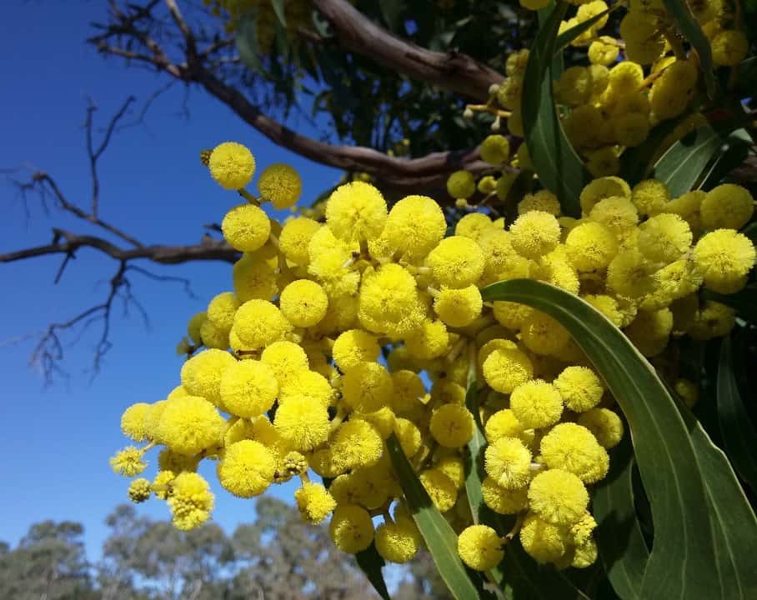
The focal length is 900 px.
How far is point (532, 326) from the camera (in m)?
0.140
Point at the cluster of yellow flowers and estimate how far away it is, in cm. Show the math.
Pixel: (416, 352)
Edge pixels: (126, 427), (746, 272)
Size in the image = √((746 - 126)² + (427 - 272)²) = 639 px
Real size ≈ 9.6 cm
Distance from the camera = focal length × real size / size in the image = 900 × 9.6 / 639 = 13.5 cm
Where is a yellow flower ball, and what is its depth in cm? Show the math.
Pixel: (574, 452)
Edge pixels: (545, 435), (607, 470)
Size in the image = √((607 - 545)² + (470 - 435)²) = 71 px
Real size ≈ 1.0 cm
Distance from the camera = focal length × real size / size in the image = 900 × 1.0 / 71 = 12.7 cm
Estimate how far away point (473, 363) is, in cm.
14.9
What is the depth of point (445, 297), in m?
0.130
